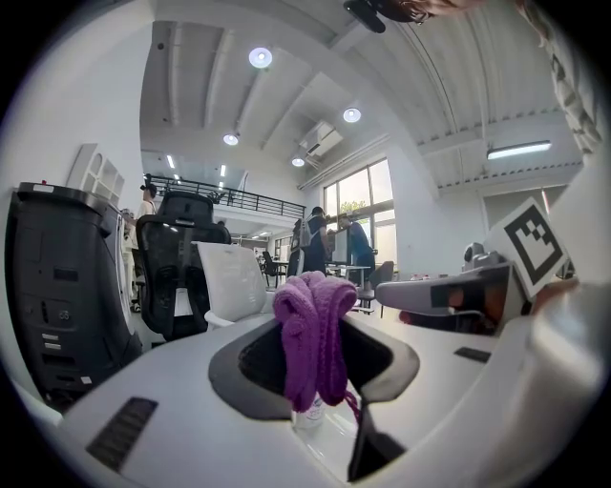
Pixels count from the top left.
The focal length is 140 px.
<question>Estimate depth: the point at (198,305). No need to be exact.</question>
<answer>approximately 66 cm</answer>
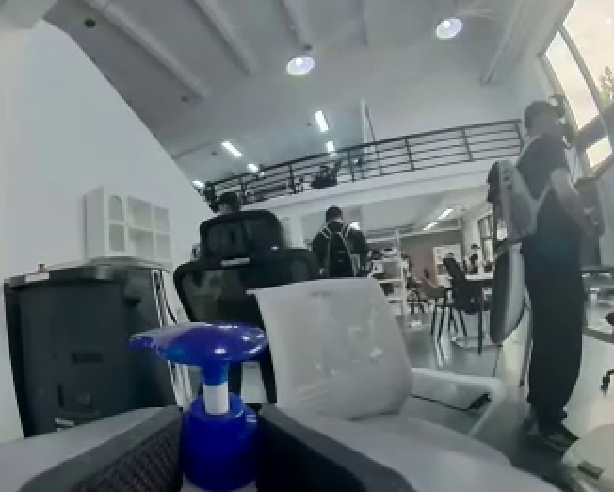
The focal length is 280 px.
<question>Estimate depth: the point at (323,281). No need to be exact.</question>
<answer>approximately 91 cm</answer>
